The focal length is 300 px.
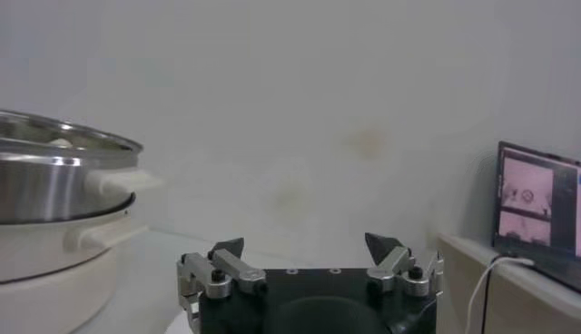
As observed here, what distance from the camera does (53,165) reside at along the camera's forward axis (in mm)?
276

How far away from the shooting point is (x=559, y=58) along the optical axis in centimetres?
73.8

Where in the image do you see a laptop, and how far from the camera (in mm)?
[535,209], 699 mm

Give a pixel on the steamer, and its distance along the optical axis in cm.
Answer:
(54, 182), 27.7 cm

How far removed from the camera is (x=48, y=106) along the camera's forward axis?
2.179 ft

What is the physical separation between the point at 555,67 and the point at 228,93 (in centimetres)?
81.0

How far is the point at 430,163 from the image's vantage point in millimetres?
743

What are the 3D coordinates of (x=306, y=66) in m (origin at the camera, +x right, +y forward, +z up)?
(0.032, 0.696, 0.246)

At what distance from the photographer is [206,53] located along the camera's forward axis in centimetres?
68.0

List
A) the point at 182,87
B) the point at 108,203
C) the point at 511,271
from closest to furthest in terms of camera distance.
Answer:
the point at 108,203, the point at 511,271, the point at 182,87

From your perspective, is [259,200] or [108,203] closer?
[108,203]

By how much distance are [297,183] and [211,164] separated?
20.9 centimetres

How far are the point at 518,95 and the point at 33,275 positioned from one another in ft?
3.209

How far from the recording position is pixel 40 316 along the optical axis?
29.6 centimetres

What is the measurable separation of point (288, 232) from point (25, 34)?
0.732 metres

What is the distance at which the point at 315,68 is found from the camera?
69.8 cm

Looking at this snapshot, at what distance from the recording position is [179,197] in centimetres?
70.3

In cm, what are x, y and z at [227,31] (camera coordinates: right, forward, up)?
(-14.9, 67.8, 32.2)
